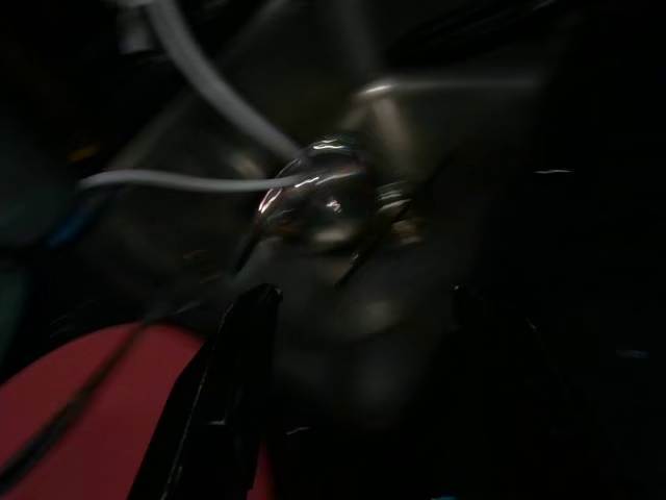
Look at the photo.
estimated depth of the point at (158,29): 368 millimetres
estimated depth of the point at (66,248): 380 millimetres
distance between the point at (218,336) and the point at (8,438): 205 millimetres
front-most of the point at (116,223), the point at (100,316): The point at (100,316)
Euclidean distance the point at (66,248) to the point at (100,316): 151 millimetres
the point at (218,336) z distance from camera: 85 millimetres
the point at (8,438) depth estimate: 211 millimetres
